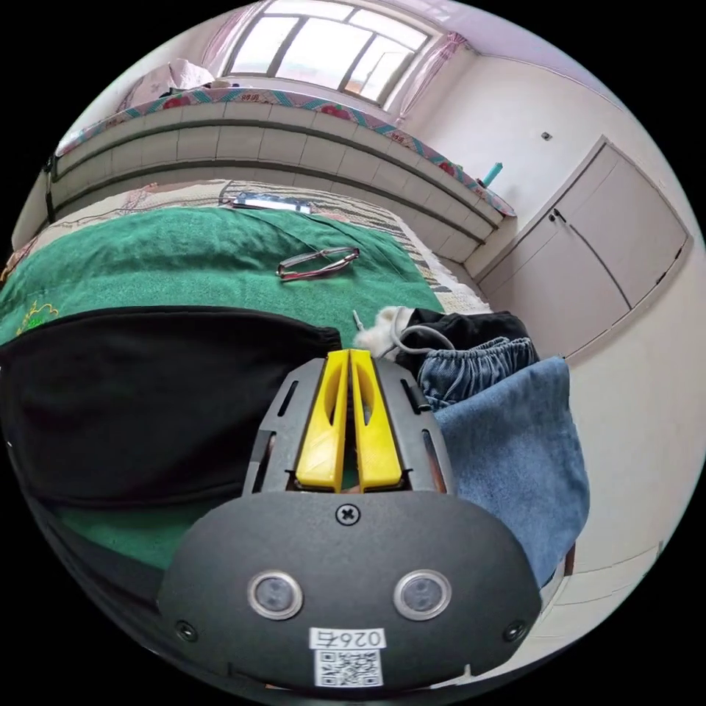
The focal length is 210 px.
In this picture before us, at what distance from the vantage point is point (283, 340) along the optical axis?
21.6 cm

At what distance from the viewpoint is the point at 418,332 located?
203 millimetres

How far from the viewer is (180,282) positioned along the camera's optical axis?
0.21 m

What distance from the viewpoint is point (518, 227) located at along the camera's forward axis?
4.213ft

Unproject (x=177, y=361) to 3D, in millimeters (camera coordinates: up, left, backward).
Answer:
(-5, 184, -169)

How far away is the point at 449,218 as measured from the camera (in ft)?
4.41

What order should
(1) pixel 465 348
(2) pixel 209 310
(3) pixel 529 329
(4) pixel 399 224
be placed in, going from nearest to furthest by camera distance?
(2) pixel 209 310 < (1) pixel 465 348 < (4) pixel 399 224 < (3) pixel 529 329

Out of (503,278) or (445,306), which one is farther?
(503,278)

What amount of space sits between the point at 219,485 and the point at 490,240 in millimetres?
2373

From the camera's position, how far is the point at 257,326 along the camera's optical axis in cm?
20.9

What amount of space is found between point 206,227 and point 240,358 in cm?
26.2

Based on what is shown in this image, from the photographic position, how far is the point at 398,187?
41.12 inches

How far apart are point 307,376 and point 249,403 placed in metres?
0.12

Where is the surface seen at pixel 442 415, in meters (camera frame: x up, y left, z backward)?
(-0.049, -0.074, -0.160)

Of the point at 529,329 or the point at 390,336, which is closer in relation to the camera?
the point at 390,336

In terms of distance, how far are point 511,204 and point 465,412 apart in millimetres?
2311

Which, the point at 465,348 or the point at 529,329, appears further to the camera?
the point at 529,329

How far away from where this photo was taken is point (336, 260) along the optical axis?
1.125 ft

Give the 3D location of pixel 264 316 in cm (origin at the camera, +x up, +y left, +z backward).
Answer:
(4.3, 9.7, -20.8)

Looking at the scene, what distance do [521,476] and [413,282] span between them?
0.38 metres

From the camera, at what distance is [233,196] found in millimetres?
348

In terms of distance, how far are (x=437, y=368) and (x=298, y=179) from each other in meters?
1.25

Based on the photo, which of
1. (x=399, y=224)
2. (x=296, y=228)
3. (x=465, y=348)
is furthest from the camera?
(x=399, y=224)
